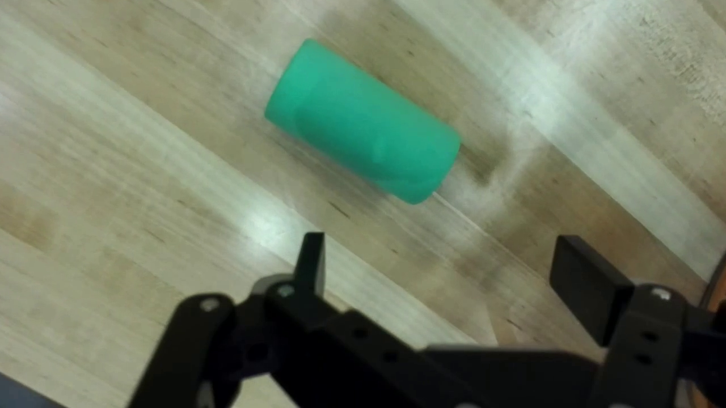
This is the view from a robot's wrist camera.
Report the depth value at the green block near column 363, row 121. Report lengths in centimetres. 16.0 centimetres
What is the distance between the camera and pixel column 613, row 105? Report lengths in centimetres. 19.0 centimetres
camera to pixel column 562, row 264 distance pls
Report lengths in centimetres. 15.3 centimetres
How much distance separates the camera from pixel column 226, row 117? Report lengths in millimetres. 197 millimetres
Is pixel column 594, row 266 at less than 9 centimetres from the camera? nope
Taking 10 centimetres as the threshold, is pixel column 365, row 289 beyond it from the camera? yep
